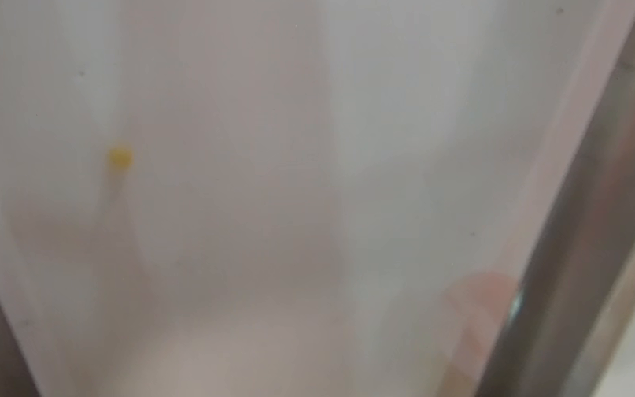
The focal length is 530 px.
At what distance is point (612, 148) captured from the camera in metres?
0.10

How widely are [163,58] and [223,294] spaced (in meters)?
0.04

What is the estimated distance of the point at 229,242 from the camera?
94mm

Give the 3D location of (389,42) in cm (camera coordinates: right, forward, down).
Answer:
(1.2, 9.2, -2.5)

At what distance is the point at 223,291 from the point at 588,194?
0.07m

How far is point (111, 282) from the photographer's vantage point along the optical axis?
0.299 feet

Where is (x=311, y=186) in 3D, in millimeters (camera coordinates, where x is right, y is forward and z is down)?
(-2, 95, -2)

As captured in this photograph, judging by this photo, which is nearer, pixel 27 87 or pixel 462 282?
pixel 27 87

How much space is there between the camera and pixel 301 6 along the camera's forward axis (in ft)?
0.29

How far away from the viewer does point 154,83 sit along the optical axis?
0.09 m

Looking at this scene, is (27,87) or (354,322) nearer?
(27,87)

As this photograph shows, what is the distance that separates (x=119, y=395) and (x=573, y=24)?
103 mm

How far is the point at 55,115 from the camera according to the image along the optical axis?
8.4 cm

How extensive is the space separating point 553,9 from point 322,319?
0.217 ft

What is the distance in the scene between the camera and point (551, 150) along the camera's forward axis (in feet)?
0.34

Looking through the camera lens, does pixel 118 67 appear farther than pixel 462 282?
No

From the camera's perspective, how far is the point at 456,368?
0.356 feet

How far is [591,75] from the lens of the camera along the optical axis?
0.329 ft

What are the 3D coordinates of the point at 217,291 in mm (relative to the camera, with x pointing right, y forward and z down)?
(-19, 96, 16)
